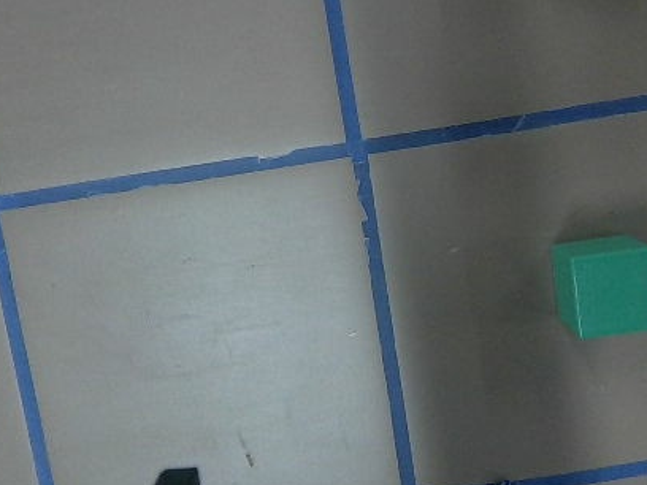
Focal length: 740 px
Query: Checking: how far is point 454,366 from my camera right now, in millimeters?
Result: Roughly 478 mm.
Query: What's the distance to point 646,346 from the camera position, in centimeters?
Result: The depth is 46.8 cm.
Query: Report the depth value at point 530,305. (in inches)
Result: It's 18.4 in away.
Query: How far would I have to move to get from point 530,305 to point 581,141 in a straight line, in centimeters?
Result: Just about 10.9 cm.
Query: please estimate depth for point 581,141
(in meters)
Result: I'd estimate 0.451 m.
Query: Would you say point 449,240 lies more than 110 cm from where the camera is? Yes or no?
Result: No
